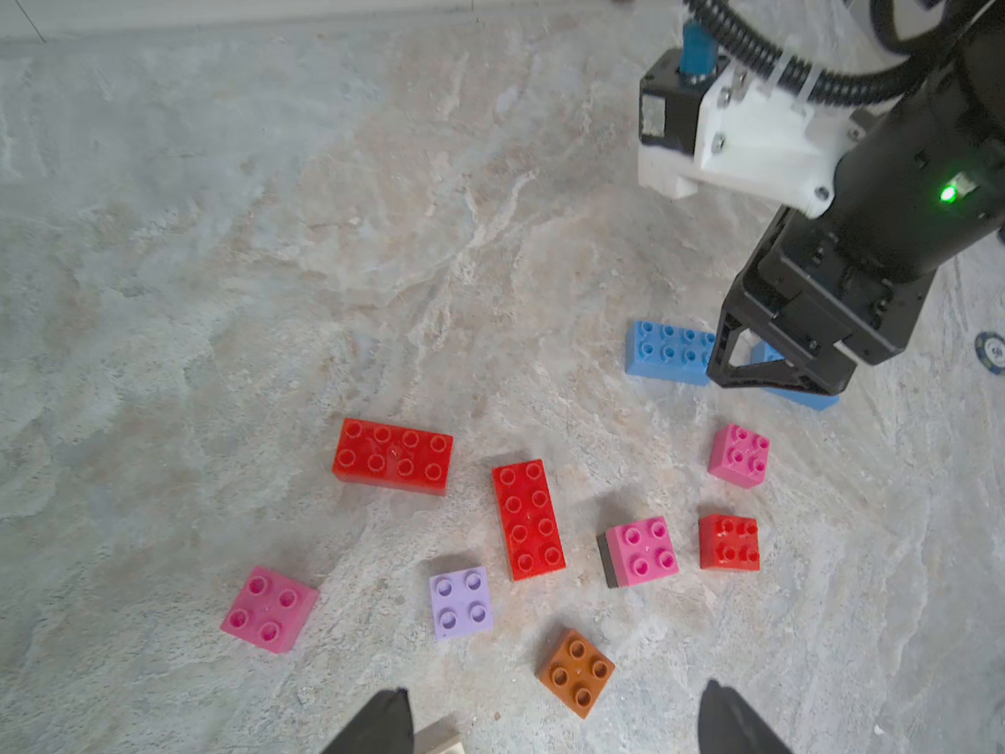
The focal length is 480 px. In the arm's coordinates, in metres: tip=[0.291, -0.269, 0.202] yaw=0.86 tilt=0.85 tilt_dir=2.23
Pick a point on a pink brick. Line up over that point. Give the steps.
Pink brick: at (267, 616)
Going straight down, the gripper lands at: (486, 653)
Error right in the image ≈ -0.109 m
Error up in the image ≈ 0.018 m
Image right, in the arm's axes = (cos(yaw), sin(yaw)) = (cos(0.86), sin(0.86)) = (0.652, 0.758)
Image up, in the arm's axes = (-sin(yaw), cos(yaw)) = (-0.758, 0.652)
Move = error right × image right + error up × image up = -0.109 × (0.652, 0.758) + 0.018 × (-0.758, 0.652) = (-0.085, -0.071) m
Target = tip + move = (0.291, -0.269) + (-0.085, -0.071) = (0.206, -0.340) m
Length of the move = √((-0.085)² + (-0.071)²) = 0.111 m
Lined up before moving (within 0.02 m)? 0.111 ≥ 0.02, so no
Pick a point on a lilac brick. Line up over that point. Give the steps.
Lilac brick: at (461, 598)
Going straight down, the gripper lands at: (486, 653)
Error right in the image ≈ -0.016 m
Error up in the image ≈ 0.027 m
Image right, in the arm's axes = (cos(yaw), sin(yaw)) = (cos(0.86), sin(0.86)) = (0.652, 0.758)
Image up, in the arm's axes = (-sin(yaw), cos(yaw)) = (-0.758, 0.652)
Move = error right × image right + error up × image up = -0.016 × (0.652, 0.758) + 0.027 × (-0.758, 0.652) = (-0.031, 0.005) m
Target = tip + move = (0.291, -0.269) + (-0.031, 0.005) = (0.260, -0.264) m
Length of the move = √((-0.031)² + 0.005²) = 0.031 m
Lined up before moving (within 0.02 m)? 0.031 ≥ 0.02, so no
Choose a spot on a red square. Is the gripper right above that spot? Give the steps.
Red square: at (727, 533)
Going straight down, the gripper lands at: (486, 653)
Error right in the image ≈ 0.144 m
Error up in the image ≈ 0.064 m
Image right, in the arm's axes = (cos(yaw), sin(yaw)) = (cos(0.86), sin(0.86)) = (0.652, 0.758)
Image up, in the arm's axes = (-sin(yaw), cos(yaw)) = (-0.758, 0.652)
Move = error right × image right + error up × image up = 0.144 × (0.652, 0.758) + 0.064 × (-0.758, 0.652) = (0.045, 0.151) m
Target = tip + move = (0.291, -0.269) + (0.045, 0.151) = (0.336, -0.118) m
Length of the move = √(0.045² + 0.151²) = 0.158 m
Lined up (within 0.02 m)? 0.158 ≥ 0.02, so no
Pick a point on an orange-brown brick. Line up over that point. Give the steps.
Orange-brown brick: at (575, 672)
Going straight down, the gripper lands at: (486, 653)
Error right in the image ≈ 0.046 m
Error up in the image ≈ -0.009 m
Image right, in the arm's axes = (cos(yaw), sin(yaw)) = (cos(0.86), sin(0.86)) = (0.652, 0.758)
Image up, in the arm's axes = (-sin(yaw), cos(yaw)) = (-0.758, 0.652)
Move = error right × image right + error up × image up = 0.046 × (0.652, 0.758) + (-0.009) × (-0.758, 0.652) = (0.037, 0.029) m
Target = tip + move = (0.291, -0.269) + (0.037, 0.029) = (0.328, -0.240) m
Length of the move = √(0.037² + 0.029²) = 0.047 m
Lined up before moving (within 0.02 m)? 0.047 ≥ 0.02, so no
